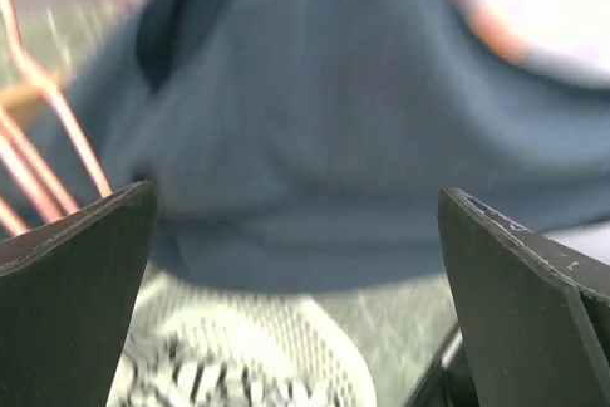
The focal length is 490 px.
The depth of the navy garment at (299, 104) relative to the white basket at (285, 337), from the camera's perspective: closer.
Direction to move the gripper sideways, away from the white basket at (285, 337): right.
Toward the white basket at (285, 337), the navy garment at (299, 104) must move in the image in this vertical direction: down.
